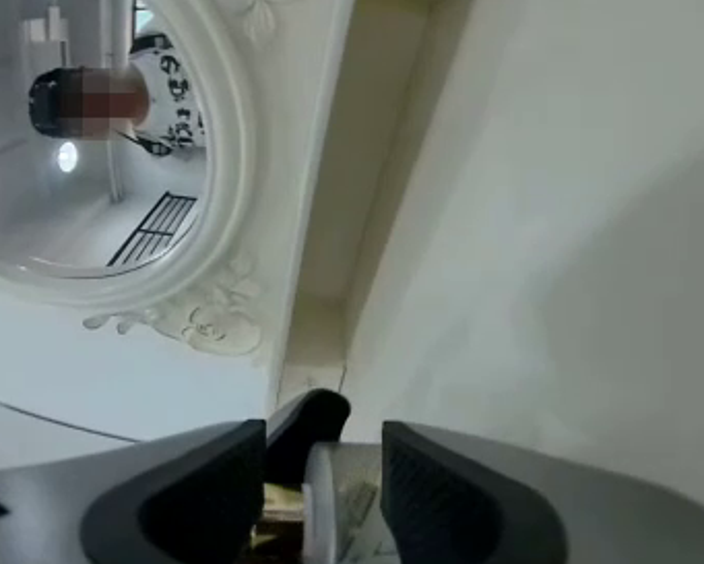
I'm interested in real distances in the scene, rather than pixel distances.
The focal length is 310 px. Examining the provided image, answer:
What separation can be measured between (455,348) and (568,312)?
0.083 metres

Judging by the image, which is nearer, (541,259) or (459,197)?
(541,259)

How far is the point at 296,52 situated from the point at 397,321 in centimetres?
25.9

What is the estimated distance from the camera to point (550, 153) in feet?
0.382

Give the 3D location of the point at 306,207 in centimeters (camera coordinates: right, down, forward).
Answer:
(-3.4, -5.6, 22.9)

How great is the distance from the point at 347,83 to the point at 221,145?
136 mm

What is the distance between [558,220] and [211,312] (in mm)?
439

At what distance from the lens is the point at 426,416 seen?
20.9cm

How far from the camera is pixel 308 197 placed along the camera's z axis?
0.225 m

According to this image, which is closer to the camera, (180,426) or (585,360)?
(585,360)

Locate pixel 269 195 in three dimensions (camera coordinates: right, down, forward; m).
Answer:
(-0.092, -0.097, 0.334)

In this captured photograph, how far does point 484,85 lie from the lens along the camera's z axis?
159mm

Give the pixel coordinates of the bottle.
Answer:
(335, 527)

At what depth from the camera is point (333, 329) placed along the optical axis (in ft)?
1.360

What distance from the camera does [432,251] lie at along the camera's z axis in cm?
21.9

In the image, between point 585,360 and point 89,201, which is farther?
point 89,201

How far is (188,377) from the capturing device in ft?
1.863

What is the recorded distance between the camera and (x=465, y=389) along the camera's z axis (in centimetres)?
16.9
